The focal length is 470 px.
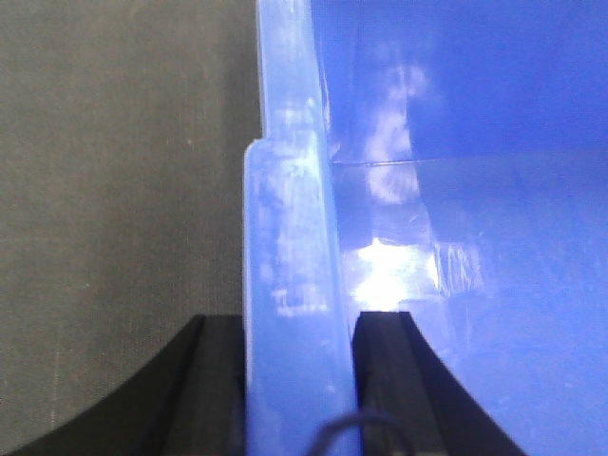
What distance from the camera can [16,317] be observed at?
0.330 m

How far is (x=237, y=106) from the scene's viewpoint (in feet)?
1.369

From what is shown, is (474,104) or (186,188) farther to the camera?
(186,188)

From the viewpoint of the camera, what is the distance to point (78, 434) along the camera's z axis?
2.64 inches

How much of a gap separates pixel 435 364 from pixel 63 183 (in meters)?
0.371

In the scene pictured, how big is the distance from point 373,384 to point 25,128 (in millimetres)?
423

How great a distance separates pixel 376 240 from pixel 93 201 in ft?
0.753

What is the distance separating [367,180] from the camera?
12.47 inches

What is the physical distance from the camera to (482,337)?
271 mm

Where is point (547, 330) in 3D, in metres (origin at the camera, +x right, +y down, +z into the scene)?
(0.147, 0.071, 0.274)

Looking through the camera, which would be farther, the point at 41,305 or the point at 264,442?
the point at 41,305

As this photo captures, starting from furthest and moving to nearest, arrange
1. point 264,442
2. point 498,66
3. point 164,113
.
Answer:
1. point 164,113
2. point 498,66
3. point 264,442

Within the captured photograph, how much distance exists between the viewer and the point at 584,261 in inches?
11.54

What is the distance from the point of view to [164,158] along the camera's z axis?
398mm

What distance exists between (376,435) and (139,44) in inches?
18.15

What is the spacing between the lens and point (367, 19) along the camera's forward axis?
0.703 ft

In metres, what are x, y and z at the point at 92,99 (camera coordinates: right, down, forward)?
(-0.181, -0.098, 0.428)

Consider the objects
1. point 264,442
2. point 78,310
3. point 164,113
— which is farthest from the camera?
point 164,113

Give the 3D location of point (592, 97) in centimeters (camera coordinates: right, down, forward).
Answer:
(17.5, -6.5, 27.7)

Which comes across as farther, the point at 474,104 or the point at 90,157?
the point at 90,157

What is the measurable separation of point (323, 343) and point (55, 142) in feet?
1.259

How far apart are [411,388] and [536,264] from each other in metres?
0.247

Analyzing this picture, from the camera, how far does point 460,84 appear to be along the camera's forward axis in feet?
0.846
